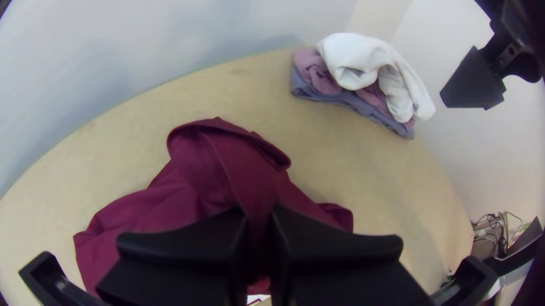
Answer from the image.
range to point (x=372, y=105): 328 millimeters.
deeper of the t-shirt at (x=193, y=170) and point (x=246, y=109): Point (x=246, y=109).
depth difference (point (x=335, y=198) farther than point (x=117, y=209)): 83 millimeters.
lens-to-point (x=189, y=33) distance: 306 millimeters.
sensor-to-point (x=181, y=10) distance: 256 millimeters.
